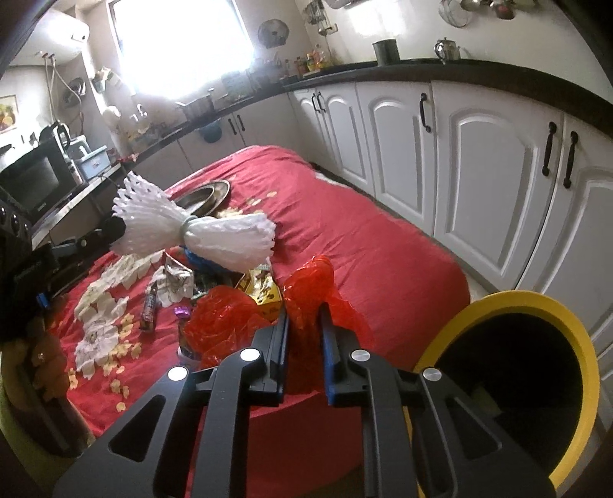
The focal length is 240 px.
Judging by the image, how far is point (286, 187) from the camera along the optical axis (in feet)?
1.213

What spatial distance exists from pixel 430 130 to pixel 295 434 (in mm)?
768

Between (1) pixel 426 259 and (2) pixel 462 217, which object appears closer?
(1) pixel 426 259

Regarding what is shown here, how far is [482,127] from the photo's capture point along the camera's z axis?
1.283 ft

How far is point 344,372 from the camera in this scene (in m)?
0.072

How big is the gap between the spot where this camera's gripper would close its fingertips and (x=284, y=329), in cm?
3.7

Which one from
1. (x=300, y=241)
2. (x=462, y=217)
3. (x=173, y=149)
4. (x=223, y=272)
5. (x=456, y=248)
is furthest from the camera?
(x=173, y=149)

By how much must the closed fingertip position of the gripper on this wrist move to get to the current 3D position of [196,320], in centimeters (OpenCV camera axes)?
(-7.2, 0.8, 0.8)

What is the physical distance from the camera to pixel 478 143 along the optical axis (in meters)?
0.431

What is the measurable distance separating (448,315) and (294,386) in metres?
0.167

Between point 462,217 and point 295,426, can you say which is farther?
point 462,217

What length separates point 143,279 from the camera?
1.023 feet

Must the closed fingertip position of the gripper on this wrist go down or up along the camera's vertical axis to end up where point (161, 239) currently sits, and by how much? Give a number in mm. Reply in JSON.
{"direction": "up", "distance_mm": 46}

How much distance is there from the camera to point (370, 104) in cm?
75.9

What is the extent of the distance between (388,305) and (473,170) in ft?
1.874

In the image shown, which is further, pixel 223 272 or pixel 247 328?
pixel 223 272

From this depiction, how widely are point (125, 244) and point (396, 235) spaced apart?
0.264 metres

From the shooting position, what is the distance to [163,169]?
133.4 centimetres

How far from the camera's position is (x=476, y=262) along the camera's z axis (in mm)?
643

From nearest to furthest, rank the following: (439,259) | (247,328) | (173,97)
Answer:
(247,328), (439,259), (173,97)

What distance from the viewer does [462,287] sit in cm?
20.0

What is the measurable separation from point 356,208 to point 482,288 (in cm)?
70.9

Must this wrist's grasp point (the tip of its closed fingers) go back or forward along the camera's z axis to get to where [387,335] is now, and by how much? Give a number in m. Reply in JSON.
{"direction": "forward", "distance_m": 0.040}

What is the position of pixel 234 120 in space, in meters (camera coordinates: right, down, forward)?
(-0.478, -0.886, 1.359)

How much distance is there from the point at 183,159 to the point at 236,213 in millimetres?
1356

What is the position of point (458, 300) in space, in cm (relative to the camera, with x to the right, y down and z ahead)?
(15.3, 4.8, 19.6)

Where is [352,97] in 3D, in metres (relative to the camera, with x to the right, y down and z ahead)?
(0.202, -0.656, 0.827)
